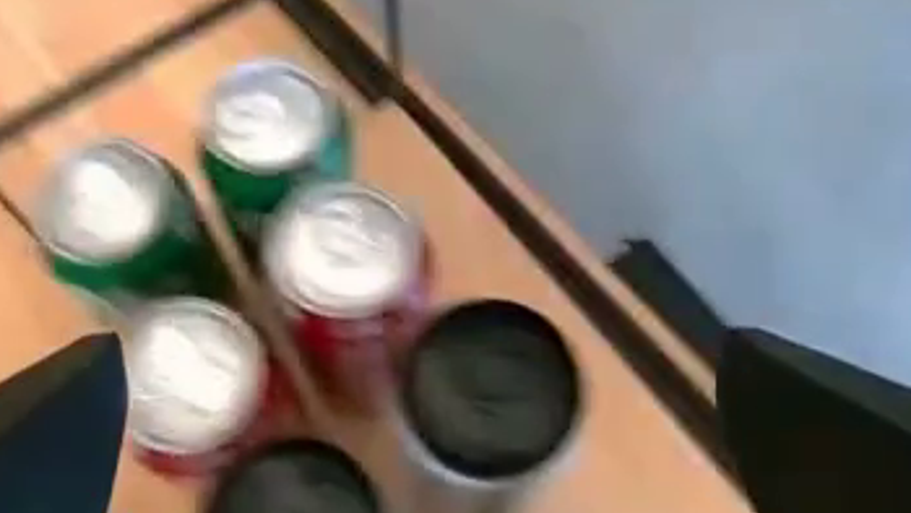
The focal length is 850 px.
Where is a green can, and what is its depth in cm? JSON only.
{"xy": [118, 220], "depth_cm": 32.0}
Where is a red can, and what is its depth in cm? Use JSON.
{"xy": [212, 391], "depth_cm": 28.5}
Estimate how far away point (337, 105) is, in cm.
33.7
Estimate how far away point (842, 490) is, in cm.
8.4
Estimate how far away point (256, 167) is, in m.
0.326
